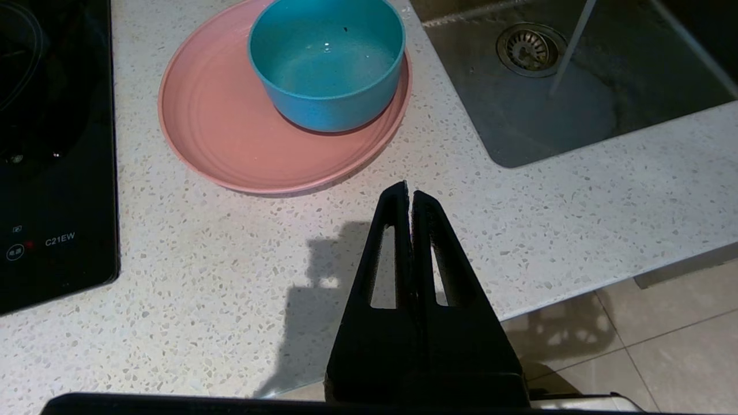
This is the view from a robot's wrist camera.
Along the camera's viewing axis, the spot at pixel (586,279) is 25 cm out.
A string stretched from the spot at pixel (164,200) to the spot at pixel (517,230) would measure 27 cm.
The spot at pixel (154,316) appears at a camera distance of 26 cm.
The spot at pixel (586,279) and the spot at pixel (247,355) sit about 23 cm from each other.
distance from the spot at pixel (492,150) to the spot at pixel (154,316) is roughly 28 cm
